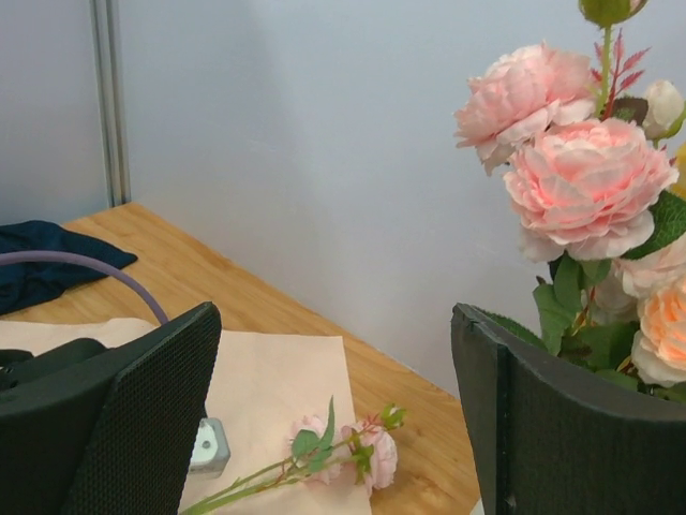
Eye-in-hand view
the camera and the point at (486, 269) more than 94 centimetres apart?
a: Yes
b: No

b: No

For my depth test, please say which of the point at (637, 402) and the point at (510, 118) is the farther object.
a: the point at (510, 118)
b: the point at (637, 402)

a: the point at (510, 118)

am i right that the point at (355, 359) is further from camera than the point at (605, 219)
a: Yes
b: No

a: Yes

Which one is closer up, the point at (379, 493) or the point at (129, 400)?
a: the point at (379, 493)
b: the point at (129, 400)

b: the point at (129, 400)

distance from the point at (486, 269) to the point at (510, 118)?
a: 17.2 centimetres
b: 35.1 centimetres

b: 35.1 centimetres

